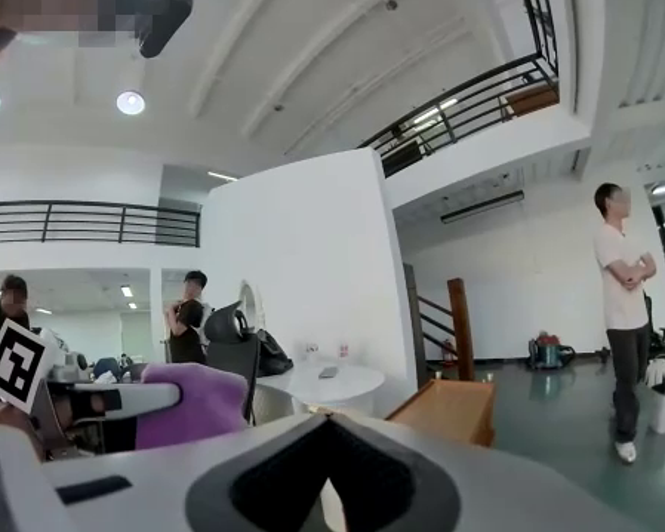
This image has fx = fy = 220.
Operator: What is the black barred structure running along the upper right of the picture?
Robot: It is a metal railing along an upper level.
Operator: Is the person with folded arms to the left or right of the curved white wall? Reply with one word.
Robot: Right
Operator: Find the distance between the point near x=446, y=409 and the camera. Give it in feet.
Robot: In this image, the depth of the point near x=446, y=409 is roughly 1.7 ft.
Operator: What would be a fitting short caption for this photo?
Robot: People in a white-walled workspace
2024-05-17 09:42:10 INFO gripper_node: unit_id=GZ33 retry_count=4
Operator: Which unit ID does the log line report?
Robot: The log line reports unit ID GZ33.
